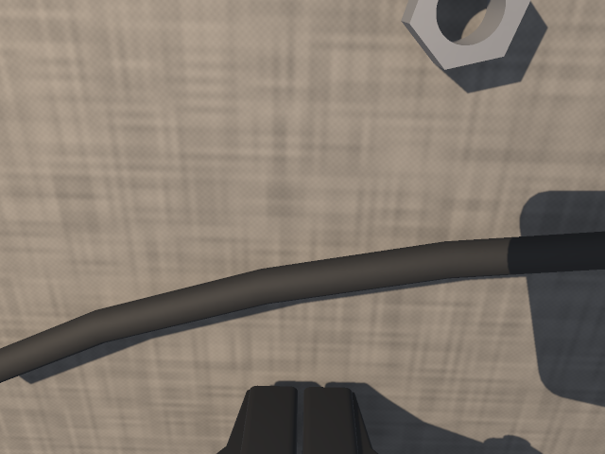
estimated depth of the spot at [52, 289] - 8.6 cm.
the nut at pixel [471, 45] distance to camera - 6.0 cm.
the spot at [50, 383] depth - 9.6 cm.
